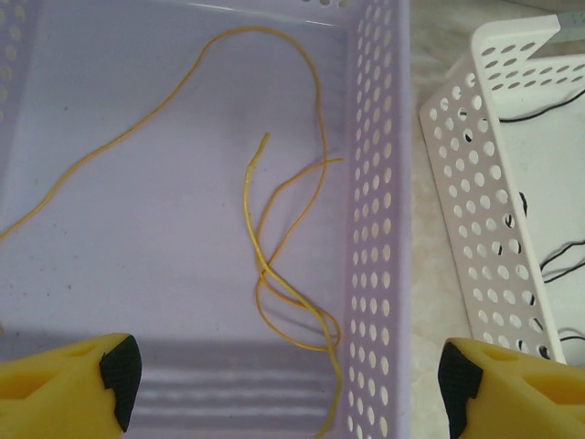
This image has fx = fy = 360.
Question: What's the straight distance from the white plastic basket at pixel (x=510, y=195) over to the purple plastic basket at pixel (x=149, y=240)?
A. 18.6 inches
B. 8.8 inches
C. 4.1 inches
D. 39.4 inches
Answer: B

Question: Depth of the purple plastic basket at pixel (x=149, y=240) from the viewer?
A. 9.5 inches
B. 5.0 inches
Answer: A

